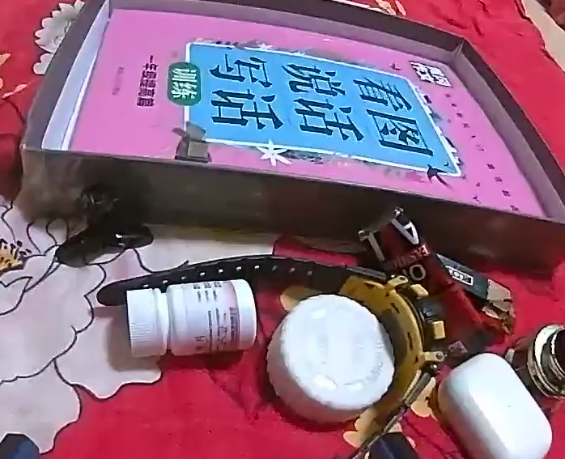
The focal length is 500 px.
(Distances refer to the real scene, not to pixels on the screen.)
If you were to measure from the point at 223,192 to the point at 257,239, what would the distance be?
30mm

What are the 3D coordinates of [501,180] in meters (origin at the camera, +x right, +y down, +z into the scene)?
(0.146, -0.037, 0.309)

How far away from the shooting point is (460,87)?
1.276 feet

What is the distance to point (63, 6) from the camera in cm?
31.5

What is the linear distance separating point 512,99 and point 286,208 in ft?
0.755

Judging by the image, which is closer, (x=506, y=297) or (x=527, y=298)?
(x=506, y=297)

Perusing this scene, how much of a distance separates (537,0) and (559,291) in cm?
79.1

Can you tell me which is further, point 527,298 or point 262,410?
point 527,298

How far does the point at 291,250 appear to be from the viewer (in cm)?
22.7

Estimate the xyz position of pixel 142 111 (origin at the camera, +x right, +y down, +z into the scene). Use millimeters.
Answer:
(-75, -67, 263)

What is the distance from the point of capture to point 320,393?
0.565 feet

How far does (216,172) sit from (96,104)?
0.106 meters

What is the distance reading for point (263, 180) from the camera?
20.7 cm

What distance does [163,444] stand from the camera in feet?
0.505

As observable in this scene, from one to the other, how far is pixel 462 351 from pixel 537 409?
0.152 ft

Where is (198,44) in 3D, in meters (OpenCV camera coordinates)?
(-0.054, -0.132, 0.330)

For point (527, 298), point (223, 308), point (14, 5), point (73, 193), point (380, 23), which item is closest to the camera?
point (223, 308)

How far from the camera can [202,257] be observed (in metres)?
0.213

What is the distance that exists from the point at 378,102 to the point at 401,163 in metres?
0.064

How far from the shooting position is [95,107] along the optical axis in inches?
10.07

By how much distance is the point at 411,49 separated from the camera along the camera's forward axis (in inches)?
15.89

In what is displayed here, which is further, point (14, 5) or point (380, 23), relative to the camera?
point (380, 23)

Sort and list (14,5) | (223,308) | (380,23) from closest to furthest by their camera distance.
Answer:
(223,308) → (14,5) → (380,23)
